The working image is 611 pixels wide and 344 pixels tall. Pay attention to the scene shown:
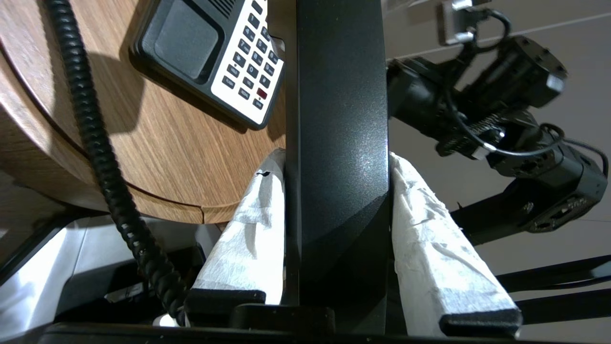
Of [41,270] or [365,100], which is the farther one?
[41,270]

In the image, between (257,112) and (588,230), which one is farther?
(588,230)

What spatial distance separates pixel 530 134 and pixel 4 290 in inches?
30.37

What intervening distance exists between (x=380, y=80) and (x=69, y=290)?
0.689 metres

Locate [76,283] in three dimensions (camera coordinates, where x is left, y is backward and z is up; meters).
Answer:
(0.428, -0.563, -0.193)

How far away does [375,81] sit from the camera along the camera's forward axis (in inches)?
3.68

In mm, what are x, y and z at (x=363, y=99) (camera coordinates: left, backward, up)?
(-16, -93, 23)

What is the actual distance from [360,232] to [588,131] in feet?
3.075

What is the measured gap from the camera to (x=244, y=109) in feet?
1.113

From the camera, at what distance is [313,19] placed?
0.302 feet

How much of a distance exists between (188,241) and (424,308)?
81.1 cm

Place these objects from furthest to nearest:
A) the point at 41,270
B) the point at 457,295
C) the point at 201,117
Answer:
the point at 41,270 > the point at 201,117 > the point at 457,295

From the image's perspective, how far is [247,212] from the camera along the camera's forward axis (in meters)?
0.082

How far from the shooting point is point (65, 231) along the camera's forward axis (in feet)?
1.802

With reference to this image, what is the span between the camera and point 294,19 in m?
0.092

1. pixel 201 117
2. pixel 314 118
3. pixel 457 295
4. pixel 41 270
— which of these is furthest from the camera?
pixel 41 270

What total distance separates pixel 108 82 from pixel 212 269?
0.871 feet

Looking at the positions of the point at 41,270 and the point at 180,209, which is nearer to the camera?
the point at 180,209

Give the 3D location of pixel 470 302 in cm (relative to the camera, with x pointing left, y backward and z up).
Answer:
(-3.1, -6.0, -2.4)

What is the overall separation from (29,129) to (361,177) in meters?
0.242

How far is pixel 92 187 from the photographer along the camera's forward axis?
244 millimetres

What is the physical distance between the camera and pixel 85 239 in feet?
1.886

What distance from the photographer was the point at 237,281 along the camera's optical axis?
6.6cm
